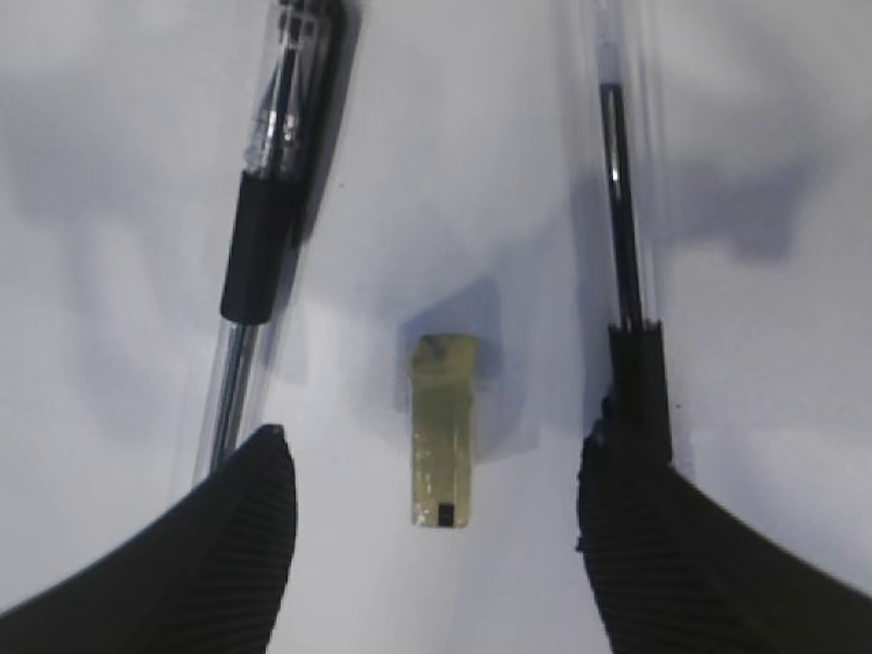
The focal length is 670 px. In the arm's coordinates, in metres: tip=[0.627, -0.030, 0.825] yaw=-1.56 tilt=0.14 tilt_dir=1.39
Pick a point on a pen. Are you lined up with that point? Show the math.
Pen: at (266, 232)
Going straight down, the gripper lands at: (434, 430)
Error right in the picture ≈ -0.035 m
Error up in the picture ≈ 0.032 m
Picture right, in the arm's axes = (cos(yaw), sin(yaw)) = (cos(-1.56), sin(-1.56)) = (0.011, -1.000)
Picture up, in the arm's axes = (-sin(yaw), cos(yaw)) = (1.000, 0.011)
Move = error right × picture right + error up × picture up = -0.035 × (0.011, -1.000) + 0.032 × (1.000, 0.011) = (0.032, 0.035) m
Target = tip + move = (0.627, -0.030) + (0.032, 0.035) = (0.659, 0.005) m
Distance to move = √(0.032² + 0.035²) = 0.047 m
Lined up (within 0.02 m)? 0.047 ≥ 0.02, so no
